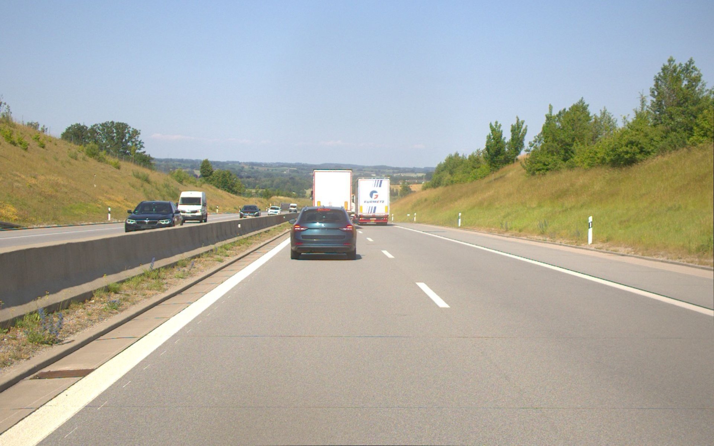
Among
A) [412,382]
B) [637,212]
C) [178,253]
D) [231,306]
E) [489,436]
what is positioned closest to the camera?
[489,436]

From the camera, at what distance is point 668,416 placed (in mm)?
9303

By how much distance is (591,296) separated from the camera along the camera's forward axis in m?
21.3

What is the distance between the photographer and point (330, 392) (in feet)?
33.8

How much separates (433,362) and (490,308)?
6.57 metres

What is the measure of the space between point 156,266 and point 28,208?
55311 millimetres

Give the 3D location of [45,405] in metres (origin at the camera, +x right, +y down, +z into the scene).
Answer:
(-2.34, 1.41, 9.65)

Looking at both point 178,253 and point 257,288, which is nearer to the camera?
point 257,288

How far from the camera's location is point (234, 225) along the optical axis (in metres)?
42.9

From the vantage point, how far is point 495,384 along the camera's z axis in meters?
10.8

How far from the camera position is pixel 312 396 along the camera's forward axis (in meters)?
10.0

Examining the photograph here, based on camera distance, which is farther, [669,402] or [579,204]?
[579,204]

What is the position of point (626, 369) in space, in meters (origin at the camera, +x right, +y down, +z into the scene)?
(2.53, 1.40, 11.87)

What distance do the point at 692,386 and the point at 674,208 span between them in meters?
41.0

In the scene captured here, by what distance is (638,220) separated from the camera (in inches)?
2003

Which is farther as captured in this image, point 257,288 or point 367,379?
point 257,288

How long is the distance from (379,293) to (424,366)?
9539mm

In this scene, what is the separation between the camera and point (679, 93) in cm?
7579

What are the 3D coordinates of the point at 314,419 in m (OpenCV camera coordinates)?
(-0.29, 1.41, 8.97)

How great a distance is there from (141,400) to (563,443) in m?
3.43

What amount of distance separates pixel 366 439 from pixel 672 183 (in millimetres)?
51921

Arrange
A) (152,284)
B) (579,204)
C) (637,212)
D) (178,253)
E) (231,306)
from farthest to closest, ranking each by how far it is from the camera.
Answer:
(579,204) → (637,212) → (178,253) → (152,284) → (231,306)

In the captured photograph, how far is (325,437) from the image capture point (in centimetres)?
830
